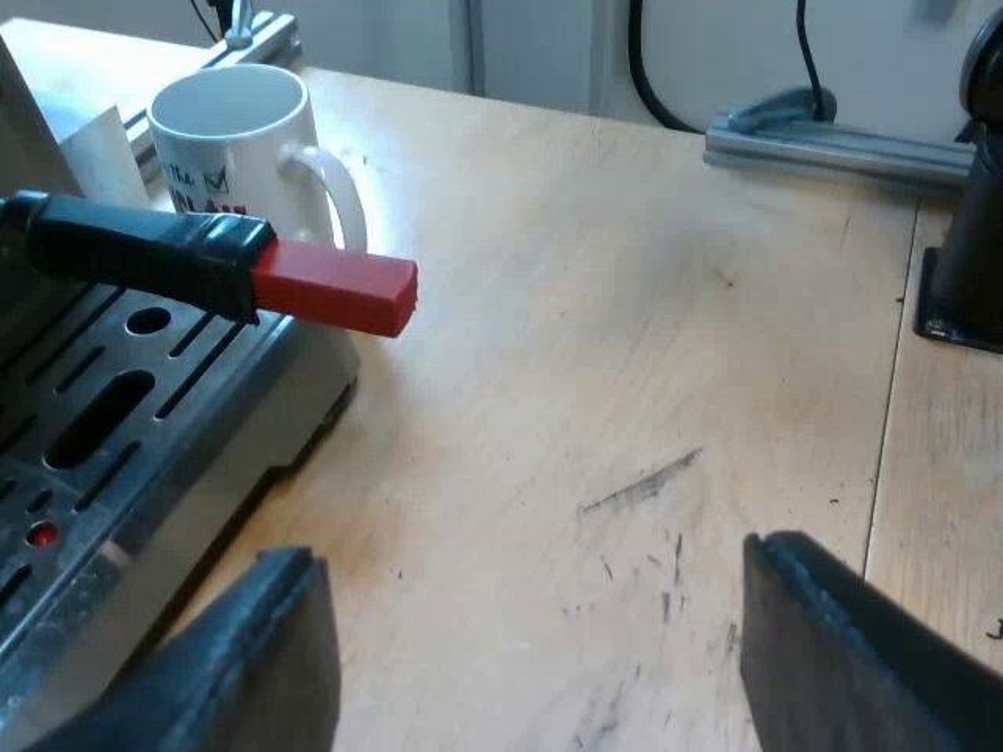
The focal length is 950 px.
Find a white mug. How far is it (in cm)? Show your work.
Location: (238, 168)
Opposite edges: (171, 197), (319, 148)
Size in the image = √((319 - 171)² + (197 - 148)²) = 156 px
True size ≈ 8.4 cm
Distance = focal length · true size / size in the image = 950 · 8.4 / 156 = 51.2 cm
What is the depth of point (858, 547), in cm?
39.5
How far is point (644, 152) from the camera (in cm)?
62.5
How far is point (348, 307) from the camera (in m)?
0.278
